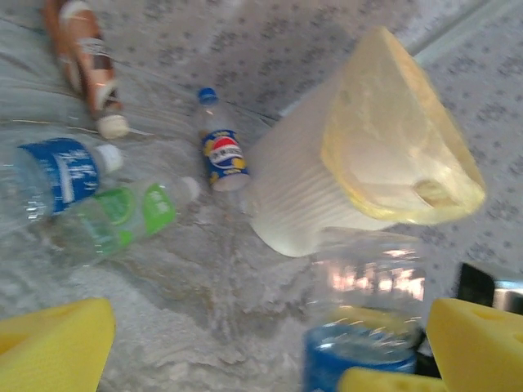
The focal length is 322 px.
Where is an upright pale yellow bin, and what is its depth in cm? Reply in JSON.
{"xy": [303, 204], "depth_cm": 44.9}
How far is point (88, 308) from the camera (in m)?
0.08
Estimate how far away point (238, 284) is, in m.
0.45
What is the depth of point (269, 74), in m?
0.63
